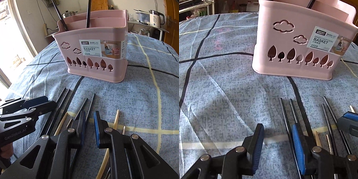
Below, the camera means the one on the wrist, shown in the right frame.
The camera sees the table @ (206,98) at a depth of 13.7 centimetres.
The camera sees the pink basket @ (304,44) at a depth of 14.8 centimetres.
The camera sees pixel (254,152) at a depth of 7.7 centimetres.
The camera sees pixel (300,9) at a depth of 10.8 centimetres.
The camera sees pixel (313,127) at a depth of 13.3 centimetres.
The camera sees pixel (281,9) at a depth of 11.0 centimetres.
